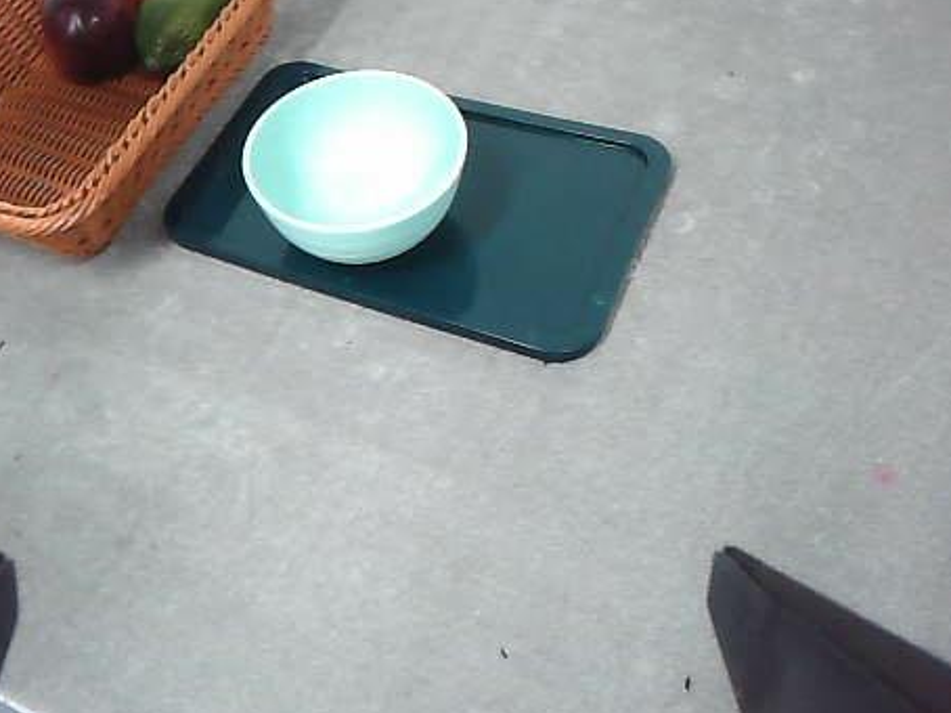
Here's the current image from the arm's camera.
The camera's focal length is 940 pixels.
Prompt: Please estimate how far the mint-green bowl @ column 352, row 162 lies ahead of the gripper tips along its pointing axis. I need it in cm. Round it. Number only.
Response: 45

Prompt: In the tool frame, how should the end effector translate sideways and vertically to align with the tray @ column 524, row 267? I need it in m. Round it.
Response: right: 0.09, then down: 0.07

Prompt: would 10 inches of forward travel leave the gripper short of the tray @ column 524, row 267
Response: yes

